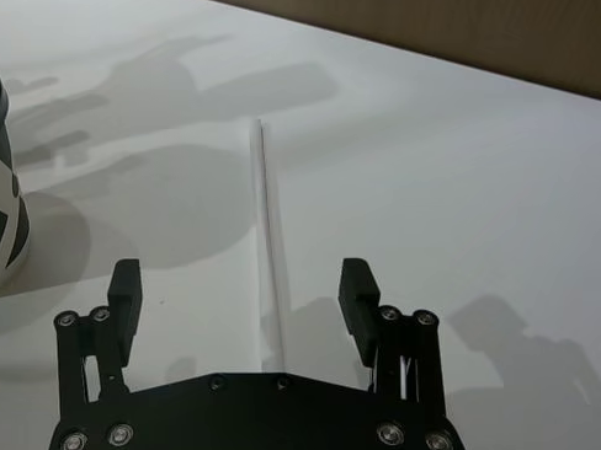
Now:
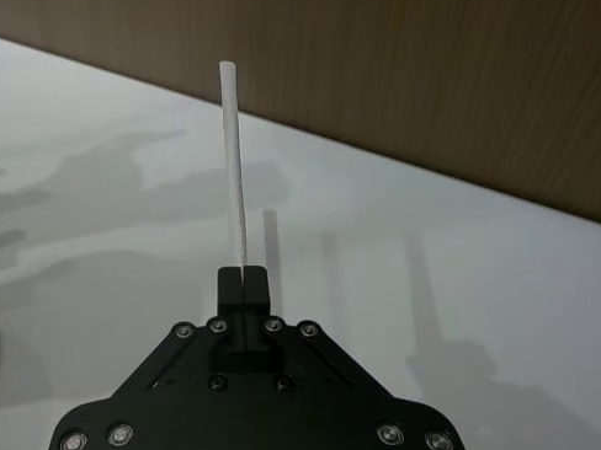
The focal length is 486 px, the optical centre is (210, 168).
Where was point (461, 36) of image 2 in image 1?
out of view
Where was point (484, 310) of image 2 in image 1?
[531, 186]
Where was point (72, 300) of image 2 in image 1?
[144, 189]
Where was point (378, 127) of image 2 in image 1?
[422, 23]
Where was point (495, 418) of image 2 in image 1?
[543, 273]
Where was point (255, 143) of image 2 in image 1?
[298, 45]
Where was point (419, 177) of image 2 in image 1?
[463, 71]
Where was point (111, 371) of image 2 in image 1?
[191, 246]
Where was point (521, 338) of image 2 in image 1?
[566, 209]
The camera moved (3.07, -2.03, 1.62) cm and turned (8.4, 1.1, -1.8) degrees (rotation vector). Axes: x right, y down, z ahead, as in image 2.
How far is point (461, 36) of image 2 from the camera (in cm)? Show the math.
Match in image 1: out of view, so can't triangulate
Depth by eye ~ 31.2 cm
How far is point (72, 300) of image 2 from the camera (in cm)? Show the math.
Match in image 1: (144, 189)
Lens distortion: small
With the camera's turn undone = (144, 189) rotated by (-8.4, -1.1, 1.8) degrees = (131, 259)
Shift in x = 131 - 72 = 59 px
Pixels from centre = 131 - 210 = -79 px
Depth = (focal length * move right - pixels from centre * move ahead) / shift = (486 * 3.07 - (-79) * 1.62) / 59 = (1492.02 - (-127.98)) / 59 = 1620 / 59 = 27.5 cm
